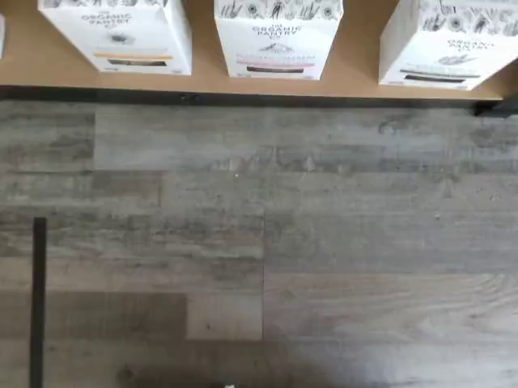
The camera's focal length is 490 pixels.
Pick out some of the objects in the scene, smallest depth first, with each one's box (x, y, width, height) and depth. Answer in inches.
white cardboard box: [379, 0, 139, 91], 19.3 in
white cardboard box: [214, 0, 130, 80], 19.9 in
white cardboard box: [39, 0, 153, 75], 20.7 in

